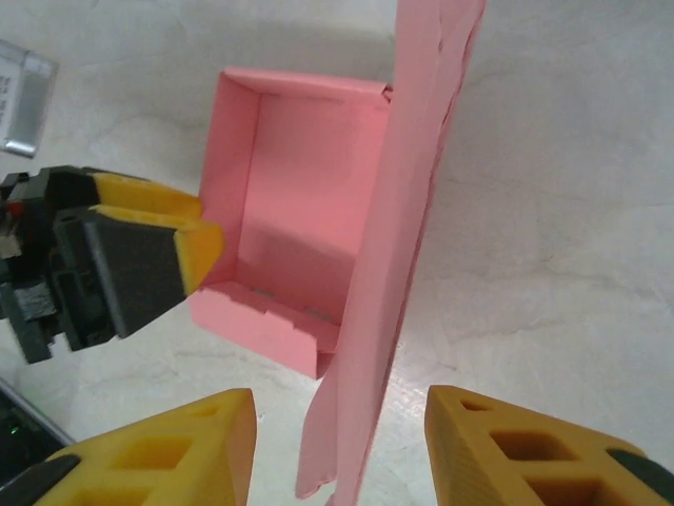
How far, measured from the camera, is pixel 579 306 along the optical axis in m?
0.224

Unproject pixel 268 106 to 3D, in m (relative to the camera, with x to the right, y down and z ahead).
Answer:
(-0.044, -0.102, 0.285)

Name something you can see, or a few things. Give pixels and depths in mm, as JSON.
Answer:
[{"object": "table", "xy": [569, 265], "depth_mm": 224}, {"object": "paper box", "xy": [300, 190], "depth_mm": 284}]

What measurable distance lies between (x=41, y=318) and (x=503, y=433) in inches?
7.48

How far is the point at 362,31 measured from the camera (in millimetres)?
251

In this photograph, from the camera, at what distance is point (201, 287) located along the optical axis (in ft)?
0.949

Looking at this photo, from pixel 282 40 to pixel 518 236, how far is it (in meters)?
0.195

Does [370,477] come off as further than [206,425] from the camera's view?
Yes

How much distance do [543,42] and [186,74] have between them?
9.46 inches

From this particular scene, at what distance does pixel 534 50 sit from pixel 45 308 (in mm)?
268

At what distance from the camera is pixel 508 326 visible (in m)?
0.241

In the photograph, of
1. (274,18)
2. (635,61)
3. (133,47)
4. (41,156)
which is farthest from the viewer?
(41,156)

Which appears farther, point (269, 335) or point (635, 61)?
point (269, 335)

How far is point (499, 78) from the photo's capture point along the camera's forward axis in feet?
0.736

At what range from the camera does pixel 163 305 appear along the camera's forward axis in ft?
0.652

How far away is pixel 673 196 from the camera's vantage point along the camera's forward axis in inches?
7.91

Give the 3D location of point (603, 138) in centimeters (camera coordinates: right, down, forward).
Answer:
(13.9, -5.9, 20.9)

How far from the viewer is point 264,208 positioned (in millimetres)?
298
